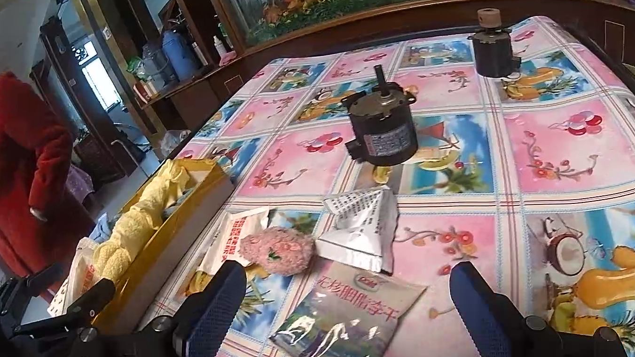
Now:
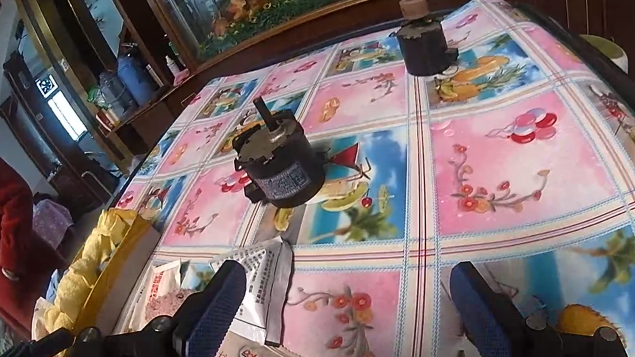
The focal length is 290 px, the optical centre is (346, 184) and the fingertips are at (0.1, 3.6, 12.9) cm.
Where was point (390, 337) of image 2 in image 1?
[492, 264]
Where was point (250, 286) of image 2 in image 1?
[368, 219]
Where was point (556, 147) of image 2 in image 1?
[602, 140]
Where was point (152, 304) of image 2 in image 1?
[233, 246]
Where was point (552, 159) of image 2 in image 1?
[600, 148]
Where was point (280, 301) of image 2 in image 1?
[390, 238]
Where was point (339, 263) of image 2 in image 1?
[441, 209]
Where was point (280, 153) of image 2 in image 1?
[394, 114]
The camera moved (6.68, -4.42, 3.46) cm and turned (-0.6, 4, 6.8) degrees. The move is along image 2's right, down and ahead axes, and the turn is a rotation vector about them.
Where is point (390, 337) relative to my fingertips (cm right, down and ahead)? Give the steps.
In image 1: (492, 264)
Lens distortion: too large to triangulate
Depth ≈ 14.3 cm
Right of the camera ≈ 2.5 cm
Down from the camera ≈ 8.5 cm
From the fingertips = (right, down, depth) − fingertips = (2.5, 8.5, 14.3) − (0.1, 3.6, 12.9) = (2.4, 4.9, 1.4) cm
If I closed now, would that point be between the fingertips? no
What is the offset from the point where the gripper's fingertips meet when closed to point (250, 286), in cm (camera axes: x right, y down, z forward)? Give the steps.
In image 1: (368, 219)
Lens distortion: too large to triangulate
Depth ≈ 17.0 cm
Right of the camera ≈ -6.1 cm
Down from the camera ≈ 6.6 cm
From the fingertips = (right, down, depth) − fingertips = (-6.1, 6.6, 17.0) − (0.1, 3.6, 12.9) = (-6.2, 3.0, 4.1) cm
If I closed now, would that point be between the fingertips? no
